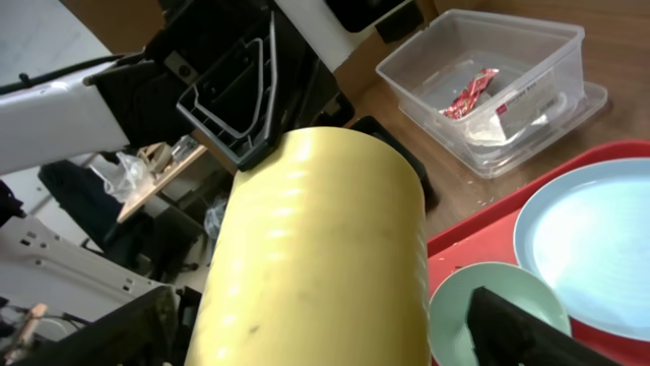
left or right to line up w/ the red serving tray at (474, 242)?
a. left
b. right
Answer: b.
